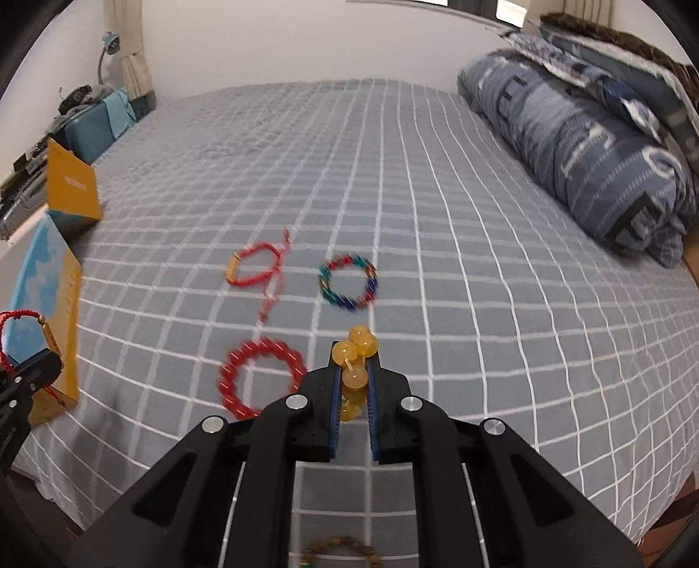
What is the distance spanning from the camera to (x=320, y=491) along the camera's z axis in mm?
145

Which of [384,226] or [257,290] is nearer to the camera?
[257,290]

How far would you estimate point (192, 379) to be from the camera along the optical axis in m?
0.19

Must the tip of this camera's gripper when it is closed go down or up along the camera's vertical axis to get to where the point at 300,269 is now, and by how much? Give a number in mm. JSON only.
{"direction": "up", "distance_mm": 52}

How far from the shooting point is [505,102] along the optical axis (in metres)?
0.52

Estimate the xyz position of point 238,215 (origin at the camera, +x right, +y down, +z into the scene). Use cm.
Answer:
(-16.6, -9.7, 34.3)

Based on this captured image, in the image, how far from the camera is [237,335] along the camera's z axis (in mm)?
219

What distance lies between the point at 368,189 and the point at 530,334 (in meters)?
0.31

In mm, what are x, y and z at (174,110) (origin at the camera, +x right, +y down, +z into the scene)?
(-770, -738, 763)

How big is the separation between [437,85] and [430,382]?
1.11 metres

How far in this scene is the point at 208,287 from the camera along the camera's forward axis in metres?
0.25

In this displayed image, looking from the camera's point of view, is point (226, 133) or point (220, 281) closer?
point (220, 281)

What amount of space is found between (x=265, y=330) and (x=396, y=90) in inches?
37.49

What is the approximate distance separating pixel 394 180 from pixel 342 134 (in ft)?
0.84

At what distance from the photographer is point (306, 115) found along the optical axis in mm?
669

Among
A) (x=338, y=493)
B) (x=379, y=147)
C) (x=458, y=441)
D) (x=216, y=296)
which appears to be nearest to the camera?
(x=458, y=441)

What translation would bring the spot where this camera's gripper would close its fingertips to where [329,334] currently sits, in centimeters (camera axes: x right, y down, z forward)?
(-2.5, 0.6, 9.9)

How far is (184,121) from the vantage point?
2.270 feet

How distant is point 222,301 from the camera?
0.791 feet

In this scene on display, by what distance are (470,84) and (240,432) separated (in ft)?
3.50

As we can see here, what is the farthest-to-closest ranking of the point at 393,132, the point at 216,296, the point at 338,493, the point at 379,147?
the point at 393,132, the point at 379,147, the point at 216,296, the point at 338,493

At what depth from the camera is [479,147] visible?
0.59 meters

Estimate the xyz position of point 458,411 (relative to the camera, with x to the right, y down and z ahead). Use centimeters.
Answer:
(8.0, 10.1, 18.6)

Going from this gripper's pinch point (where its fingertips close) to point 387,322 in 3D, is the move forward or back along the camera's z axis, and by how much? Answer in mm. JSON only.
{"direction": "forward", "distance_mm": 108}

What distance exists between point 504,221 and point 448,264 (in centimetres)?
16.0

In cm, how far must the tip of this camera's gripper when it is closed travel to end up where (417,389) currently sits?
9.6
